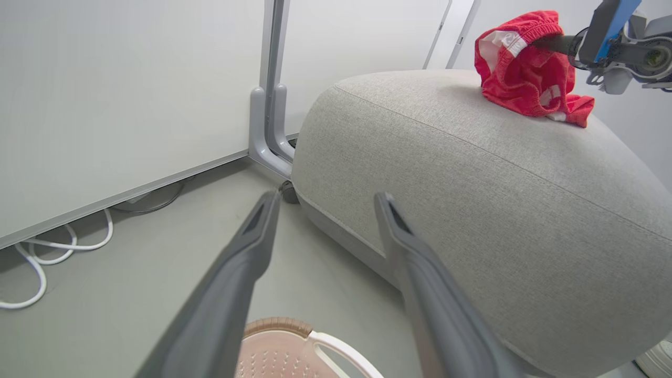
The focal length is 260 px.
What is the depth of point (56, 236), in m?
0.438
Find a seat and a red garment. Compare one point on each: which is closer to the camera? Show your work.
Seat: at (535, 203), depth ≈ 27.8 cm
Red garment: at (526, 72), depth ≈ 37.2 cm
Comparison: 27.8 < 37.2
Closer to the camera: seat
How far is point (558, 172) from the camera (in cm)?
28.3
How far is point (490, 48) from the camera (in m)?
0.378
